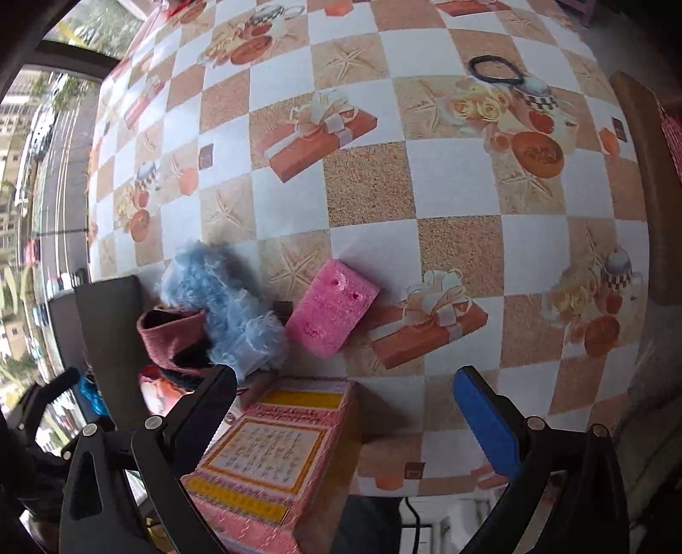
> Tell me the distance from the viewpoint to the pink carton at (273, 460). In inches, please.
about 4.9in
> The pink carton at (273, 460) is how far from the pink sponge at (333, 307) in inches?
about 4.4in
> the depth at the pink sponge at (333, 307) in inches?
about 7.3in
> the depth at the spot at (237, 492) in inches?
about 3.8in
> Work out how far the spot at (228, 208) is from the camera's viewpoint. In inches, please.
about 8.5in
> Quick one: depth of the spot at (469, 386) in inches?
about 3.7in
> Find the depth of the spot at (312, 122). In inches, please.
about 7.3in
